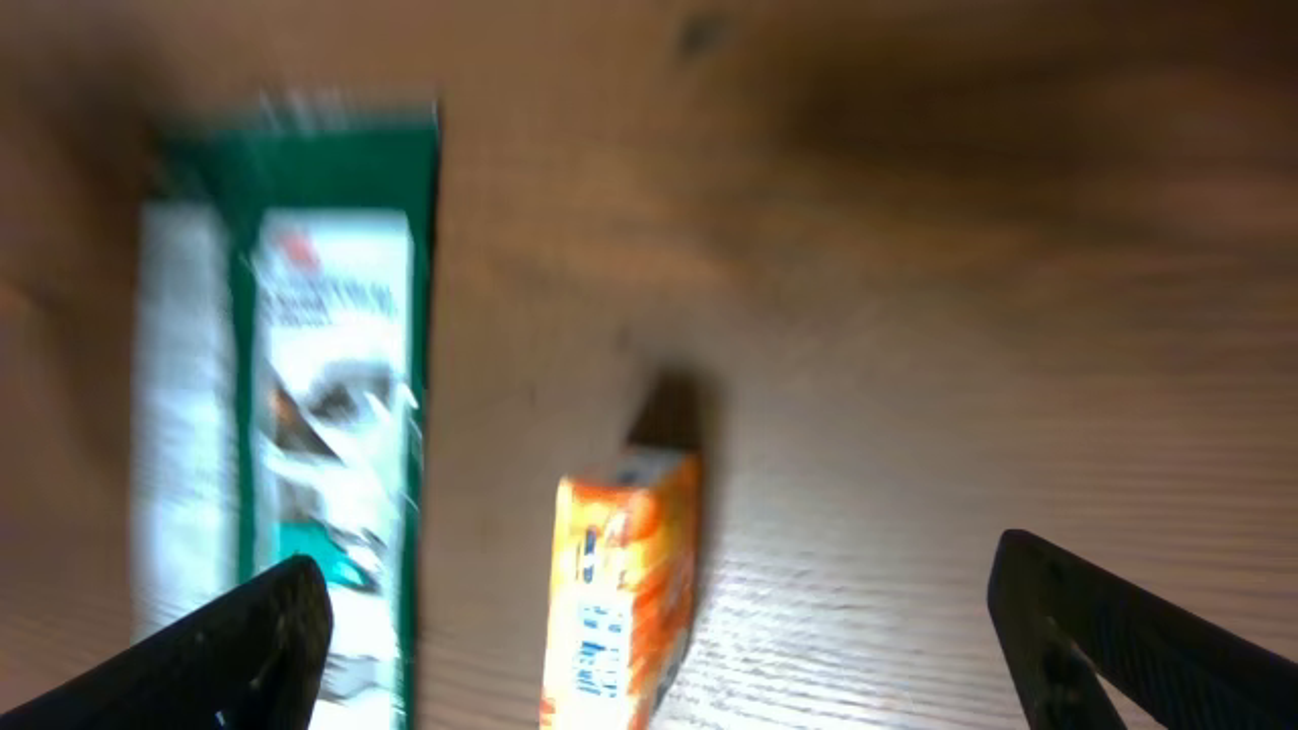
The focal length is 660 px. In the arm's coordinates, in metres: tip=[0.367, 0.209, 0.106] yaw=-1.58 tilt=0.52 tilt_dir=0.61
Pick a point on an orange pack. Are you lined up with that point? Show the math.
Orange pack: pixel (623, 556)
Where the gripper would land: (759, 471)
Error right in the image ~ -0.026 m
Error up in the image ~ -0.013 m
Image right, in the arm's axes = (cos(yaw), sin(yaw)) = (cos(-1.58), sin(-1.58)) = (-0.009, -1.000)
Image up, in the arm's axes = (-sin(yaw), cos(yaw)) = (1.000, -0.009)
Move = error right * image right + error up * image up = -0.026 * (-0.009, -1.000) + (-0.013) * (1.000, -0.009) = (-0.013, 0.026) m
Goal = tip + move = (0.367, 0.209) + (-0.013, 0.026) = (0.354, 0.235) m
Length of the move = sqrt((-0.013)**2 + 0.026**2) = 0.029 m
Lined up (within 0.02 m)? 0.029 >= 0.02, so no
